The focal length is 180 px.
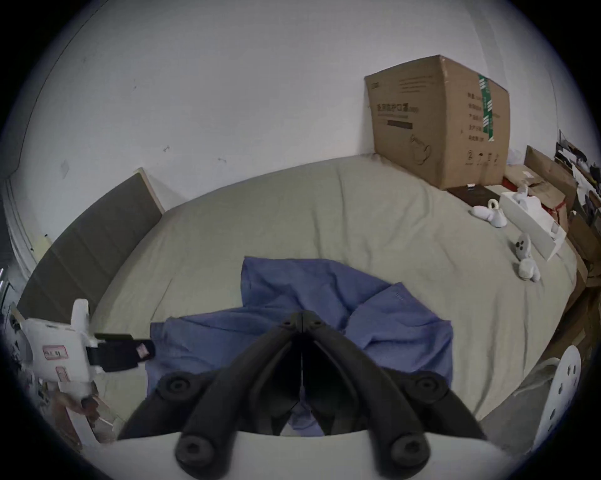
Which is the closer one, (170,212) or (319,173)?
(319,173)

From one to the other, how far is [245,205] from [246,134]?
490mm

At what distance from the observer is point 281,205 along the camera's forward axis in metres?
0.600

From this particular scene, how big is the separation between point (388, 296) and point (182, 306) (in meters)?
0.425

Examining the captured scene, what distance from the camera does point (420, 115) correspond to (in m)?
0.458

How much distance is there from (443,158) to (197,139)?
1196mm

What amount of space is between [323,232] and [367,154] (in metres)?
0.781

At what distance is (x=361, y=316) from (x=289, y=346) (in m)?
0.195

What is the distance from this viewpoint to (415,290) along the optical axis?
0.258m

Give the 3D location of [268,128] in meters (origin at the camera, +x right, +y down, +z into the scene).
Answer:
(-0.174, -0.617, 0.845)

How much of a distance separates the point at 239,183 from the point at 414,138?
3.026ft

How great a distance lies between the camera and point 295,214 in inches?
20.85

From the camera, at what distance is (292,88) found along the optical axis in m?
0.717

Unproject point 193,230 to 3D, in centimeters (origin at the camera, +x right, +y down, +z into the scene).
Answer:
(-42.3, -3.8, 62.4)

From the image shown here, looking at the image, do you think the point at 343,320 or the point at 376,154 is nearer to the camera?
the point at 343,320

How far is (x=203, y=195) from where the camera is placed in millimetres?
978

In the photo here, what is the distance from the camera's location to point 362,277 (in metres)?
0.307

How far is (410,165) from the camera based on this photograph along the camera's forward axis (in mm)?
651

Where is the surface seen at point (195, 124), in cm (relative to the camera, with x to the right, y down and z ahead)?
(-60.0, -66.6, 76.0)

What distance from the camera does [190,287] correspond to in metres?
0.380

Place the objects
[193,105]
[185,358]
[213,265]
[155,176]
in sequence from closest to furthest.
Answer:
[185,358] → [213,265] → [193,105] → [155,176]

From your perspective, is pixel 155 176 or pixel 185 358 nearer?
pixel 185 358

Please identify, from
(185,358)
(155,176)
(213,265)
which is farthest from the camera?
(155,176)
